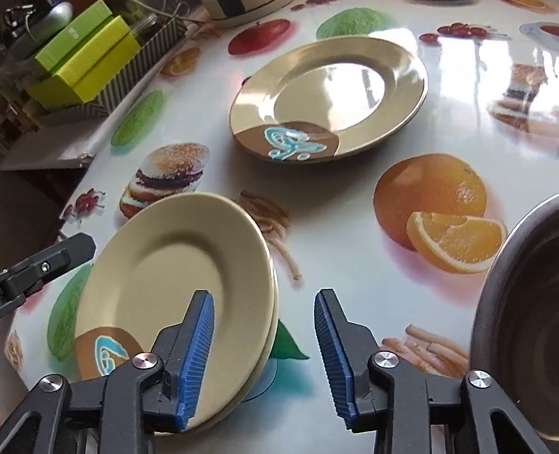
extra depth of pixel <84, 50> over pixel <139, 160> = 7.4 cm
